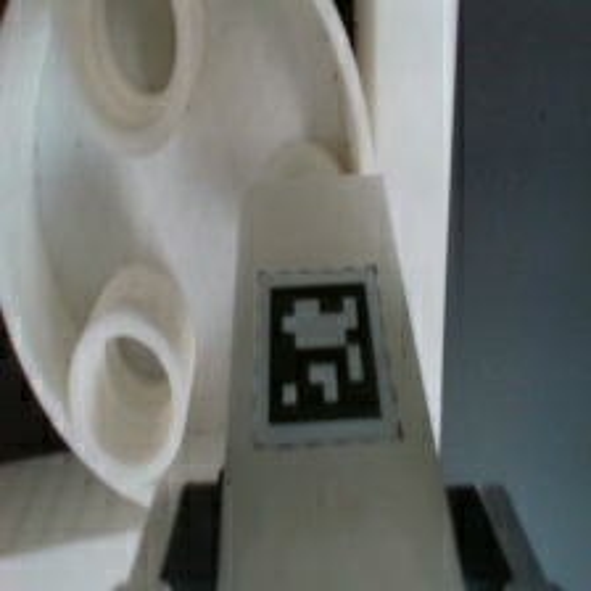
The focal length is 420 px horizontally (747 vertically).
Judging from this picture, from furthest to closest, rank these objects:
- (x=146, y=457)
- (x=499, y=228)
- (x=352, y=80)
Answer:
(x=499, y=228) → (x=146, y=457) → (x=352, y=80)

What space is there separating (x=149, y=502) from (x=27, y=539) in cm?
4.2

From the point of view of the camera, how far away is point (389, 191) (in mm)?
114

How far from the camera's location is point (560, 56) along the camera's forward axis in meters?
0.139

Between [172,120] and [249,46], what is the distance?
2.6cm

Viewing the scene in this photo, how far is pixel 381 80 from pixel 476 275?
71 mm

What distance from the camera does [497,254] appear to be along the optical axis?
154 mm

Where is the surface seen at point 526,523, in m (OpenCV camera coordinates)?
(0.100, 0.058, 0.184)

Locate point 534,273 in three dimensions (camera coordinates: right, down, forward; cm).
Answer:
(8.8, -0.4, 15.7)

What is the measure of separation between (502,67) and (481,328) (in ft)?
0.179

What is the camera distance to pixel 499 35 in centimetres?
13.6

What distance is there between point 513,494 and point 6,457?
0.204 m

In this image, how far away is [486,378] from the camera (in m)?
0.166

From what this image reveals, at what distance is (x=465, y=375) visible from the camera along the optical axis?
0.541 feet

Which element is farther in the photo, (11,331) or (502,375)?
(502,375)

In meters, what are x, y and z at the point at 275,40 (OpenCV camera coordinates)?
(-0.007, -0.041, 0.122)

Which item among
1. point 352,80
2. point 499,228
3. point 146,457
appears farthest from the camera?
point 499,228

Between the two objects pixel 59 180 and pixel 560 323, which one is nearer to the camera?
pixel 59 180

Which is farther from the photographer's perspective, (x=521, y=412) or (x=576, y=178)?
(x=521, y=412)

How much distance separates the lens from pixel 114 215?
131 mm

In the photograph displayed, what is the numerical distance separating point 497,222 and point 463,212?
13 millimetres

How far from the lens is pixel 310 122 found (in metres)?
0.127

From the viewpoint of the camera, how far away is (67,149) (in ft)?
0.409
